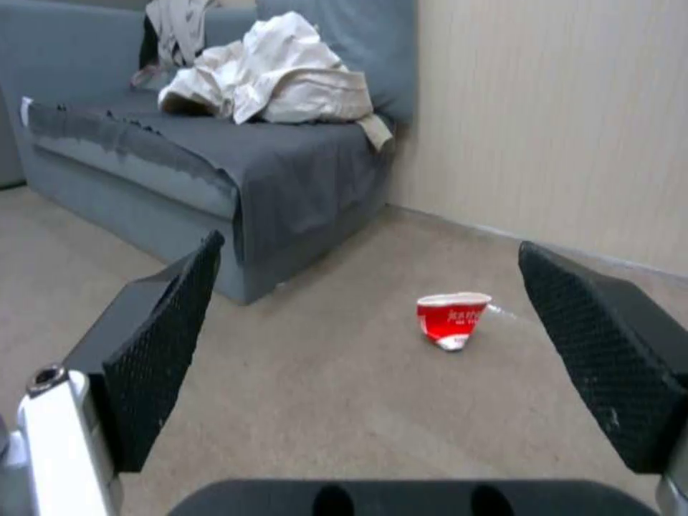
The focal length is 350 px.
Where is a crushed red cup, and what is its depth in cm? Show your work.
Pixel: (448, 316)
Edges: (418, 321), (478, 321)
Span in pixels = 478 - 418 = 60 px
Physical span: about 12.7 cm
Depth = focal length * physical span / span in pixels = 350 * 12.7 / 60 = 74.1 cm
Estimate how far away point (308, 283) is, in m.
0.949
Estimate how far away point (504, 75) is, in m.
1.088
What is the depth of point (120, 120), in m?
0.944
